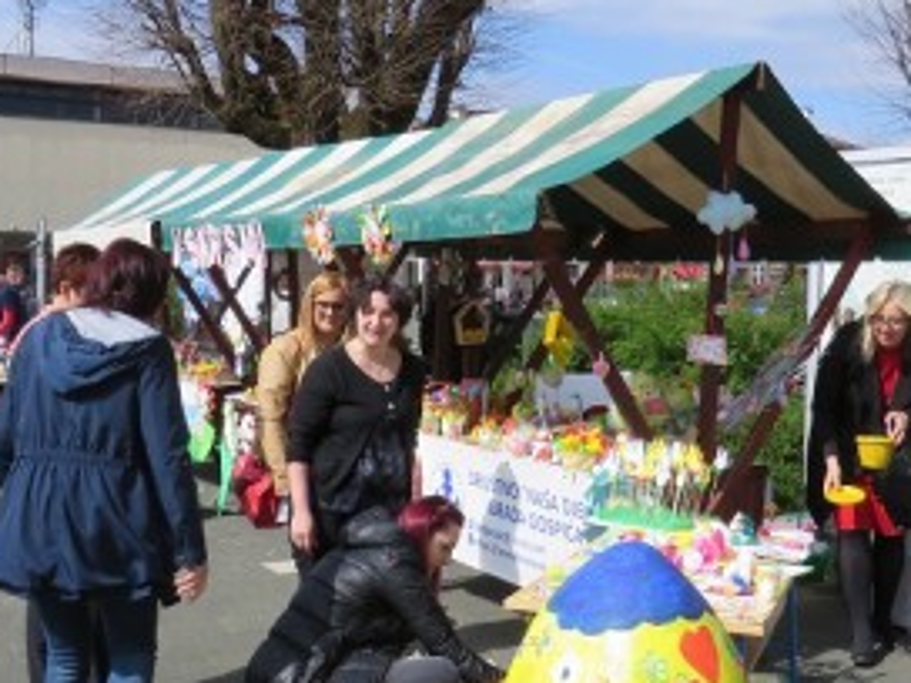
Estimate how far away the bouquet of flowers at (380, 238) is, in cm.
597.3
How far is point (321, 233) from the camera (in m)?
6.693
